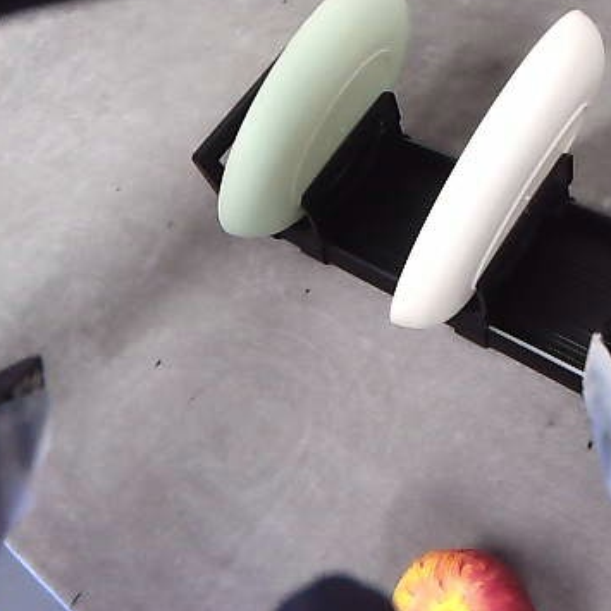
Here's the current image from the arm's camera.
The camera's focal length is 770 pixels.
- How far must the arm move sideways so the gripper is aligned with the apple near column 458, row 598?
A) right: 6.4 cm
B) left: 6.4 cm
- A) right: 6.4 cm
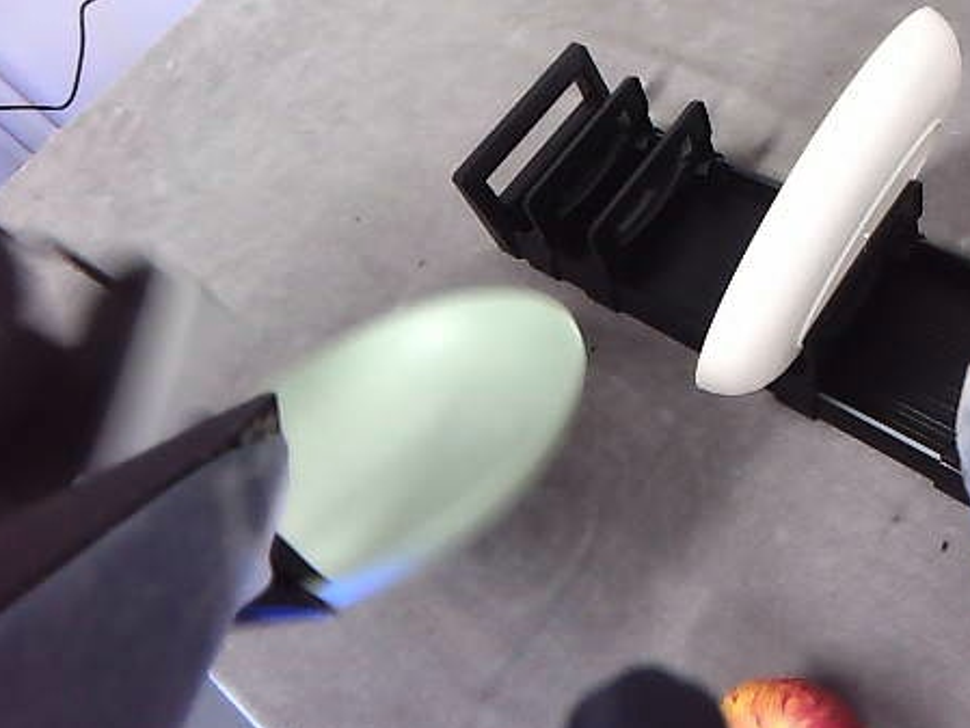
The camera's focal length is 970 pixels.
- How far must the arm move sideways so the gripper is aligned with the apple near column 791, row 713?
A) left: 6.1 cm
B) right: 6.1 cm
- B) right: 6.1 cm
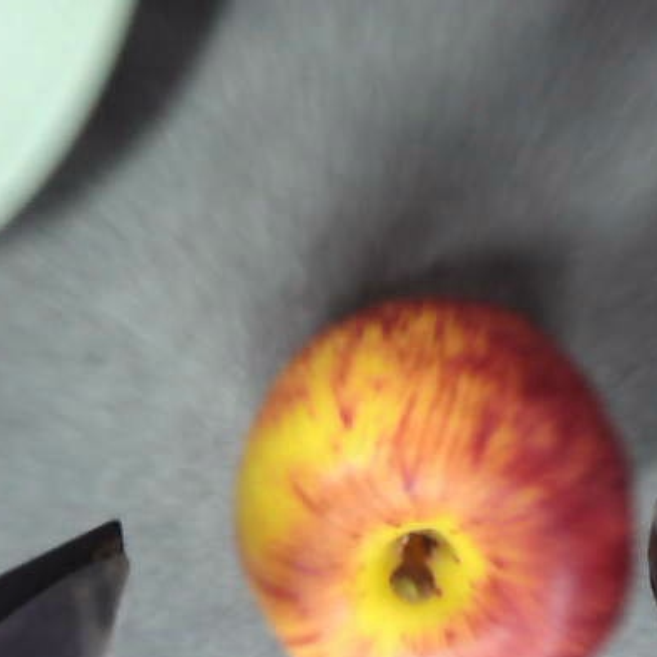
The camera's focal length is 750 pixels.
- How far must the arm move sideways so the gripper is aligned with the apple near column 433, row 514?
- right: 0.6 cm
